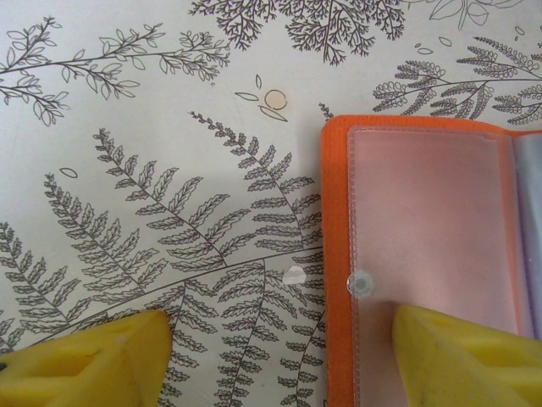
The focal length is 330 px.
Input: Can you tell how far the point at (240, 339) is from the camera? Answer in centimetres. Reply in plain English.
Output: Its depth is about 9.8 cm.
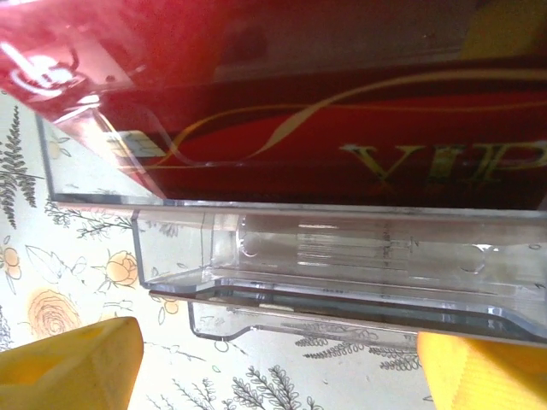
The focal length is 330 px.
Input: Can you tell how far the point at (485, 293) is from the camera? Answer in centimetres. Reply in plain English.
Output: Its depth is about 10.1 cm.
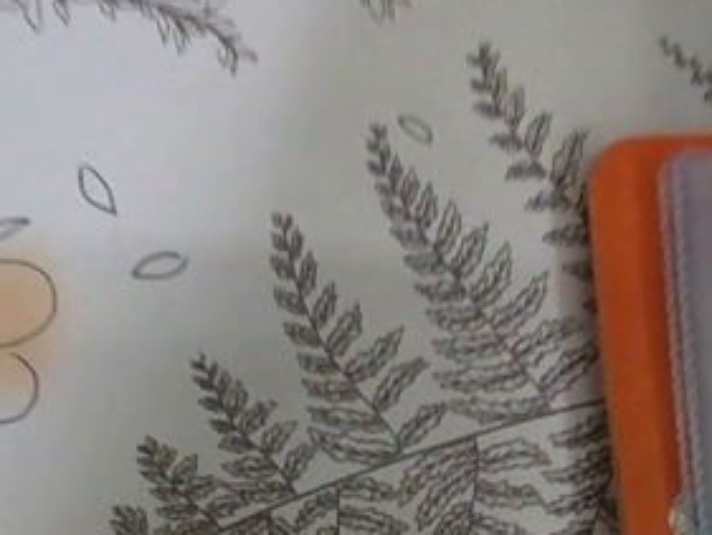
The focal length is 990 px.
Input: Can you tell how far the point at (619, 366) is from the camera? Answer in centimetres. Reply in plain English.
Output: Its depth is about 12.9 cm.
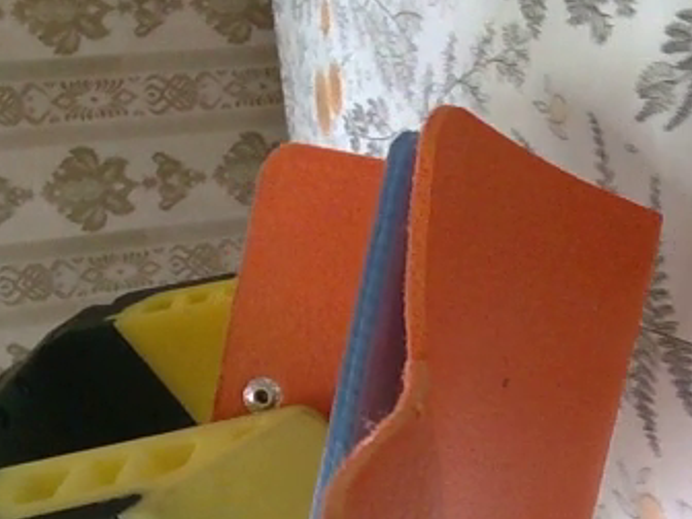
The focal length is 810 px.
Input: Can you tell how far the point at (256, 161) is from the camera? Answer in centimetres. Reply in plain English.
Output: Its depth is about 70.3 cm.
